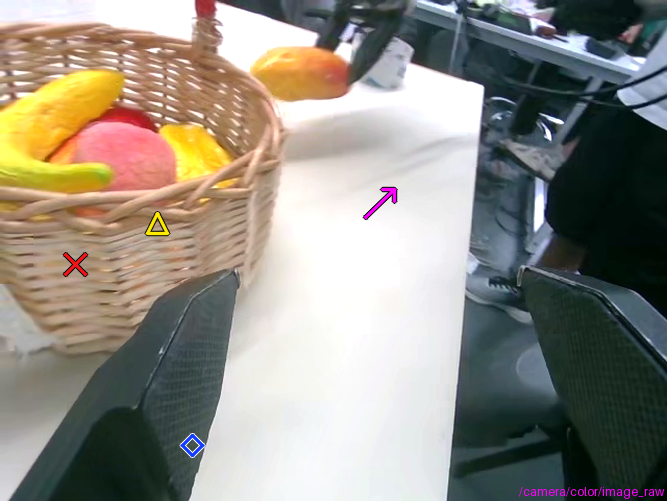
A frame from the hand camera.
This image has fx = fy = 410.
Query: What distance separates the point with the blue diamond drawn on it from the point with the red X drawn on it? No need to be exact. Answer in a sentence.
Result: The actual distance between the point with the blue diamond drawn on it and the point with the red X drawn on it is close to 128 millimeters.
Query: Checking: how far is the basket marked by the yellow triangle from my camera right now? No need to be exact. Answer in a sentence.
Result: The basket marked by the yellow triangle sits 163 millimeters from the camera.
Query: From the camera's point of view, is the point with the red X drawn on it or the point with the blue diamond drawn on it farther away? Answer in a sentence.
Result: Of the point with the blue diamond drawn on it and the point with the red X drawn on it, the one sitting further away is the point with the red X drawn on it.
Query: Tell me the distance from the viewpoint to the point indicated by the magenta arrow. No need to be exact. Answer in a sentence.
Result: The point indicated by the magenta arrow has a depth from the camera of 380 millimeters.
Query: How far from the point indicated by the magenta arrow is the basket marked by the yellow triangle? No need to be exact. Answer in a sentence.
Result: The distance separating the basket marked by the yellow triangle and the point indicated by the magenta arrow is roughly 256 millimeters.
